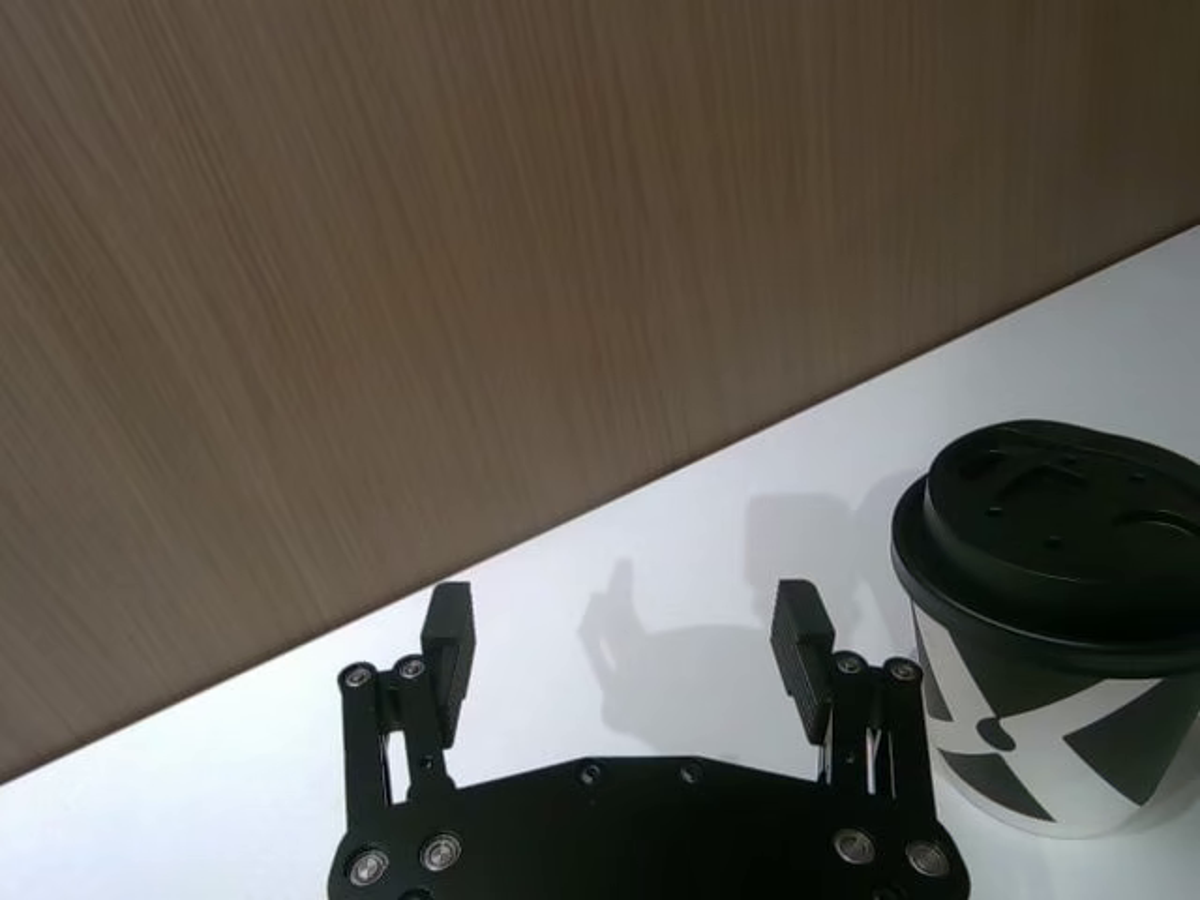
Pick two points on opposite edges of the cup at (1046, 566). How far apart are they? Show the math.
Real size ~ 12.3 cm
Edge pixels: (1046, 422), (1046, 833)
Size in the image = 833 - 422 = 411 px
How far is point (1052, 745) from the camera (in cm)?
19.3
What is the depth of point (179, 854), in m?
0.29
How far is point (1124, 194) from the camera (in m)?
0.55
